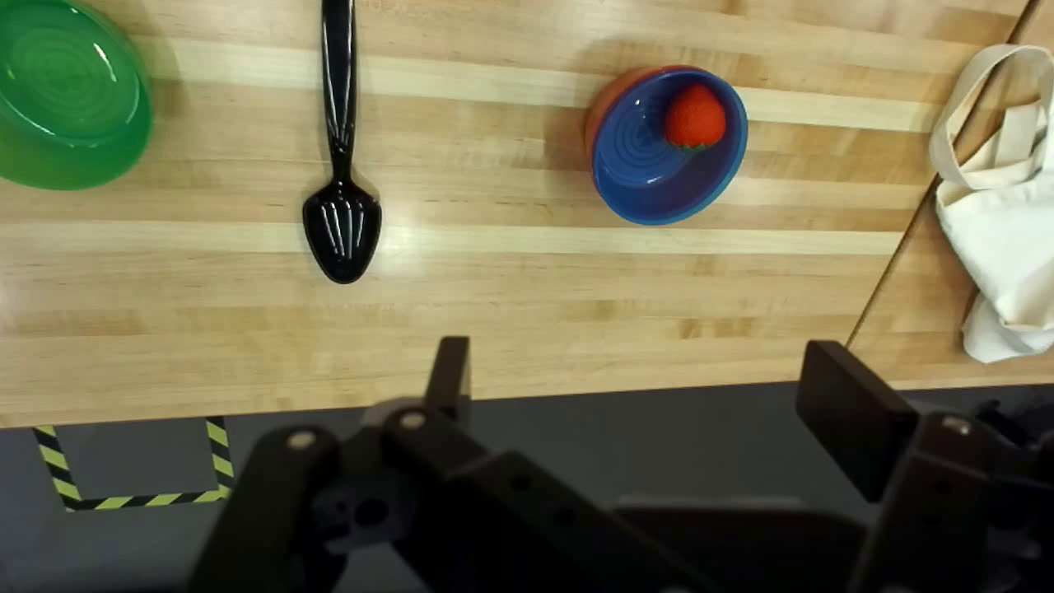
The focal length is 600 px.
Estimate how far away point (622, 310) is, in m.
0.59
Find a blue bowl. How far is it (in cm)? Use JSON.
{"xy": [641, 169], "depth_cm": 49.2}
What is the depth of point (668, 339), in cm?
62.2
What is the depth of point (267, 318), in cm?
50.6
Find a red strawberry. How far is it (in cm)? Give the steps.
Location: (696, 118)
Edges: (695, 84), (695, 147)
Size in the image = 147 - 84 = 63 px
Actual size ≈ 4.5 cm
Depth = focal length * actual size / size in the image = 600 * 4.5 / 63 = 42.9 cm
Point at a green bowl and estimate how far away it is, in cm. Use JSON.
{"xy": [69, 99], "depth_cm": 38.5}
